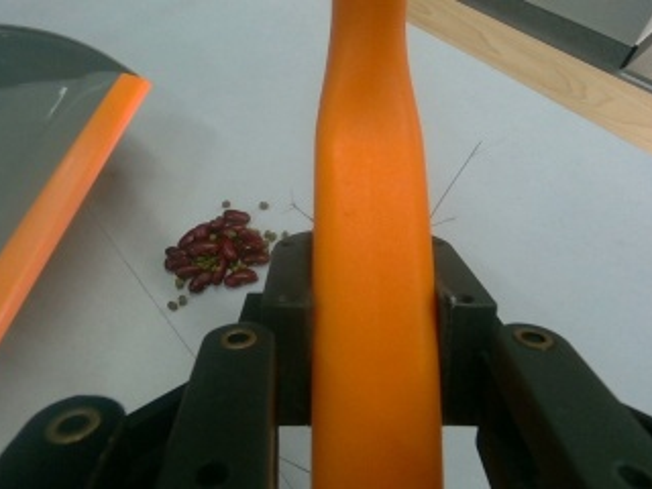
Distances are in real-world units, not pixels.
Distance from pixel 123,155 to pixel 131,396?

That's roughly 15.7 cm.

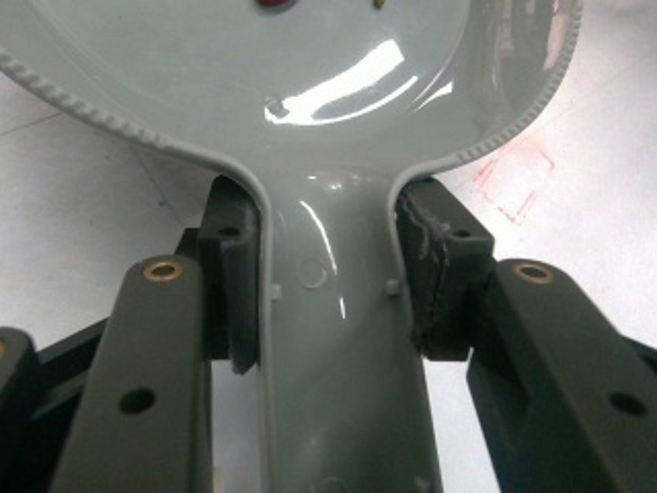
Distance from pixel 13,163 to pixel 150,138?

That's roughly 7.4 cm.

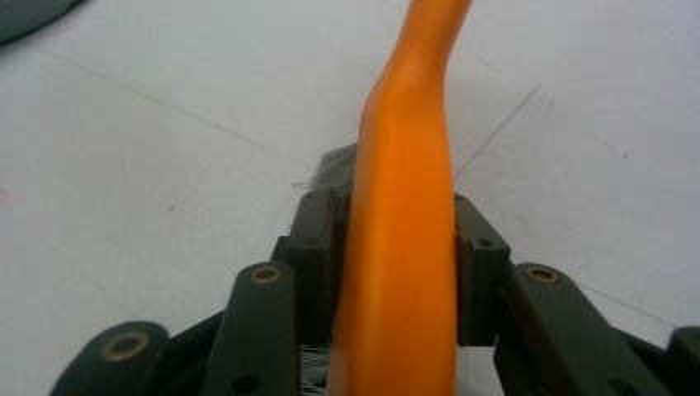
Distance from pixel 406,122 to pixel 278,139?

That's roughly 9.4 cm.

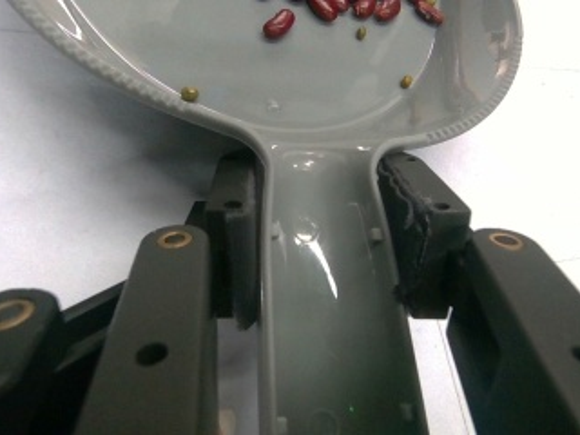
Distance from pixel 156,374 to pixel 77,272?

That's roughly 6.0 cm.

